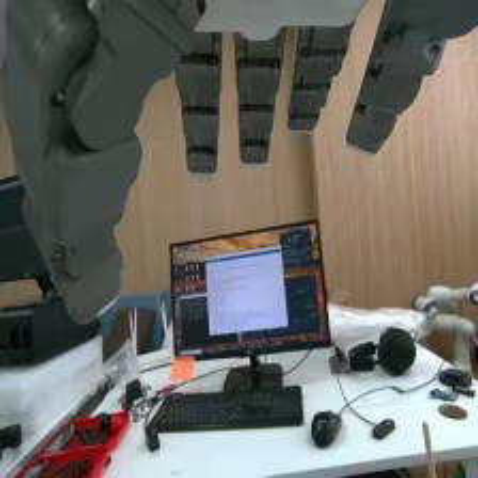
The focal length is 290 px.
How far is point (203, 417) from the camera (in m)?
0.811
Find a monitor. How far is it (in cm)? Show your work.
Location: (255, 295)
Edge pixels: (174, 314), (325, 301)
Apparent span = √((325 - 174)² + (314 - 301)²) = 152 px
Physical span ≈ 51.5 cm
Distance = focal length × physical span / apparent span = 290 × 51.5 / 152 = 98.3 cm
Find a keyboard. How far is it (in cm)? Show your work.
Location: (280, 406)
Edge pixels: (156, 414), (301, 405)
Apparent span = √((301 - 156)² + (414 - 405)²) = 145 px
Physical span ≈ 42.1 cm
Distance = focal length × physical span / apparent span = 290 × 42.1 / 145 = 84.2 cm
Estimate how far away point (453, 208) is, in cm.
246.2
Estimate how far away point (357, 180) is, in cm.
238.1
